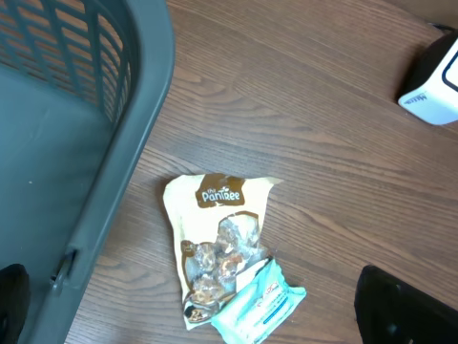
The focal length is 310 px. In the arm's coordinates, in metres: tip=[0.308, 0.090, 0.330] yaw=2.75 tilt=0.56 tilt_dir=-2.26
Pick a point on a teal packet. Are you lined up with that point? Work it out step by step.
Teal packet: at (258, 310)
Going straight down, the gripper lands at: (143, 214)
Error right in the picture ≈ 0.152 m
Error up in the picture ≈ -0.124 m
Picture right, in the arm's axes = (cos(yaw), sin(yaw)) = (cos(2.75), sin(2.75)) = (-0.924, 0.382)
Picture up, in the arm's axes = (-sin(yaw), cos(yaw)) = (-0.382, -0.924)
Move = error right · picture right + error up · picture up = 0.152 · (-0.924, 0.382) + (-0.124) · (-0.382, -0.924) = (-0.093, 0.173) m
Goal = tip + move = (0.308, 0.090) + (-0.093, 0.173) = (0.215, 0.263) m
Distance to move = √((-0.093)² + 0.173²) = 0.196 m
Lined up (within 0.02 m)? 0.196 ≥ 0.02, so no
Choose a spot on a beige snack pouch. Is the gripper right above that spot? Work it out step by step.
Beige snack pouch: at (216, 204)
Going straight down, the gripper lands at: (143, 214)
Error right in the picture ≈ 0.091 m
Error up in the picture ≈ 0.017 m
Picture right, in the arm's axes = (cos(yaw), sin(yaw)) = (cos(2.75), sin(2.75)) = (-0.924, 0.382)
Picture up, in the arm's axes = (-sin(yaw), cos(yaw)) = (-0.382, -0.924)
Move = error right · picture right + error up · picture up = 0.091 · (-0.924, 0.382) + 0.017 · (-0.382, -0.924) = (-0.091, 0.019) m
Goal = tip + move = (0.308, 0.090) + (-0.091, 0.019) = (0.217, 0.109) m
Distance to move = √((-0.091)² + 0.019²) = 0.093 m
Lined up (within 0.02 m)? 0.093 ≥ 0.02, so no
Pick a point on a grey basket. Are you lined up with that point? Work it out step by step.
Grey basket: at (27, 81)
Going straight down, the gripper lands at: (143, 214)
Error right in the picture ≈ -0.151 m
Error up in the picture ≈ 0.168 m
Picture right, in the arm's axes = (cos(yaw), sin(yaw)) = (cos(2.75), sin(2.75)) = (-0.924, 0.382)
Picture up, in the arm's axes = (-sin(yaw), cos(yaw)) = (-0.382, -0.924)
Move = error right · picture right + error up · picture up = -0.151 · (-0.924, 0.382) + 0.168 · (-0.382, -0.924) = (0.075, -0.213) m
Goal = tip + move = (0.308, 0.090) + (0.075, -0.213) = (0.383, -0.123) m
Distance to move = √(0.075² + (-0.213)²) = 0.226 m
Lined up (within 0.02 m)? 0.226 ≥ 0.02, so no
